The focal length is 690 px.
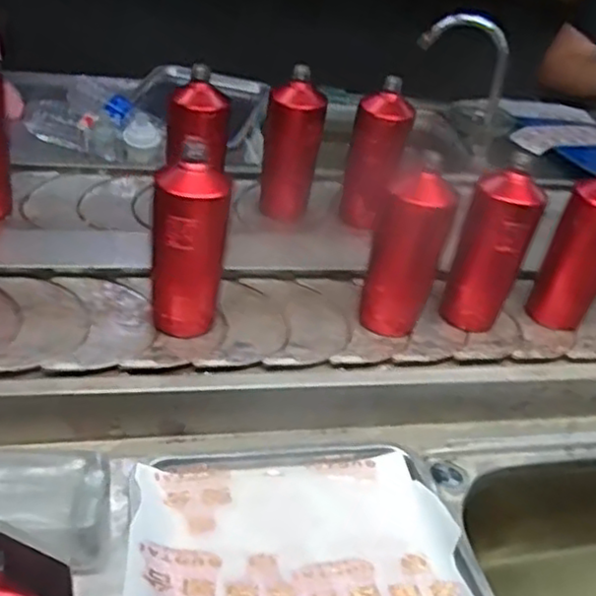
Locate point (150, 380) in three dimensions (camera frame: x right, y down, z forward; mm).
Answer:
(-150, 85, 691)

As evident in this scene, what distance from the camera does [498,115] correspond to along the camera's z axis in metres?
1.53

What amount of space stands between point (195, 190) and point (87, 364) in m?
0.21

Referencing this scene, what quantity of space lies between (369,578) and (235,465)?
0.16m

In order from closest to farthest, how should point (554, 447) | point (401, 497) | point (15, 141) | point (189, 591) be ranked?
point (189, 591), point (401, 497), point (554, 447), point (15, 141)

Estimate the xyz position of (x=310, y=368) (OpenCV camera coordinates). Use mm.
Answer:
(14, 80, 763)

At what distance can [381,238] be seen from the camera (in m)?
0.80

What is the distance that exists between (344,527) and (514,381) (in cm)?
27.9

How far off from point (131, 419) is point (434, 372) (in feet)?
1.10

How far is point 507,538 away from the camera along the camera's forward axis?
2.597ft

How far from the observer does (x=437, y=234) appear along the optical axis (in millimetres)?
785

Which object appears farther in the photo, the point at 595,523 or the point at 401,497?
the point at 595,523

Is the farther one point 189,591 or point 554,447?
point 554,447

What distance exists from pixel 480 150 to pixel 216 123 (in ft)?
2.22

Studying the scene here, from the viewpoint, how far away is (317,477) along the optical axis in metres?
0.65

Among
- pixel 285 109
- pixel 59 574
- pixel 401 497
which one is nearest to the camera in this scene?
pixel 59 574

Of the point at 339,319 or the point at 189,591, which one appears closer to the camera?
the point at 189,591

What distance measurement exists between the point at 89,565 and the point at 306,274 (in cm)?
49.5

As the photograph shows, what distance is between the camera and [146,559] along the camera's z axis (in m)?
0.53

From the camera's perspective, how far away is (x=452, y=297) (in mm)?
859

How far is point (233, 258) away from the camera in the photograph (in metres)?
0.92

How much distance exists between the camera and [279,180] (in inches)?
40.20

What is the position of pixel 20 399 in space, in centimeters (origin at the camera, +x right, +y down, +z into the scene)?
(-26.7, 9.8, 64.8)
